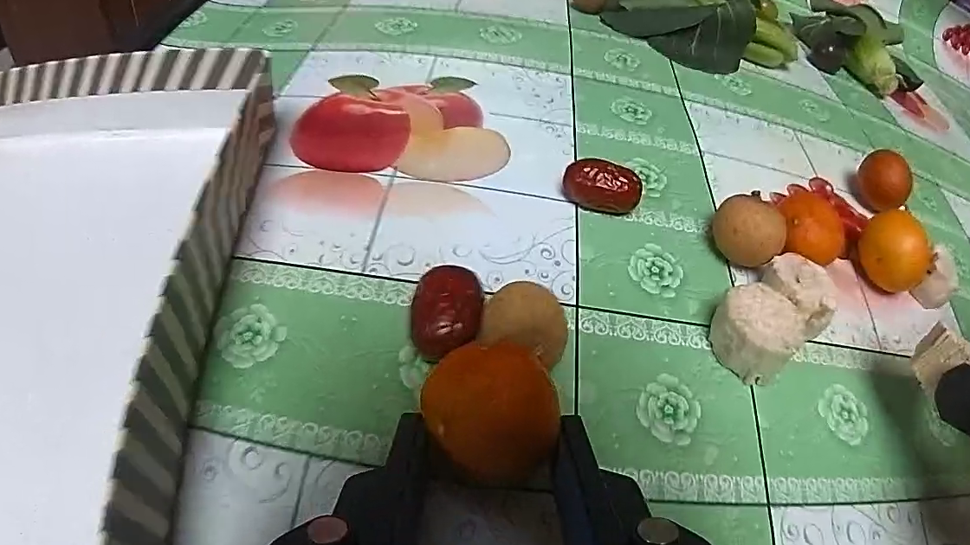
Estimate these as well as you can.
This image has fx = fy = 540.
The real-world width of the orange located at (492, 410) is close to 3 cm.
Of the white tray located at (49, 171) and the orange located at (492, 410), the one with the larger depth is the white tray.
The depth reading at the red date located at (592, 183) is 18 cm.
